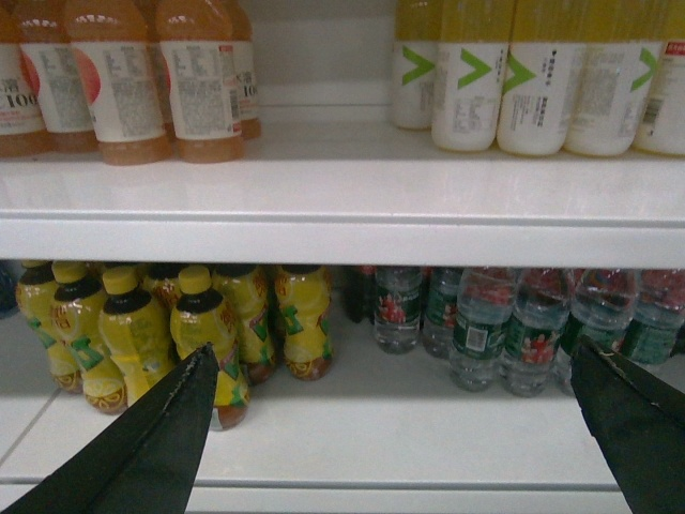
The spot at (x=581, y=391) — depth?
97 mm

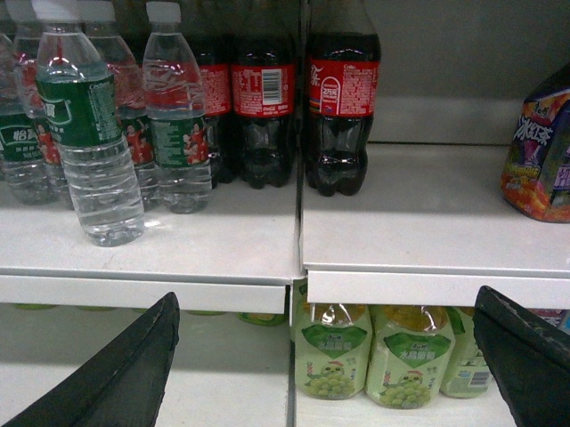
The spot at (x=246, y=150) — depth?
470 mm

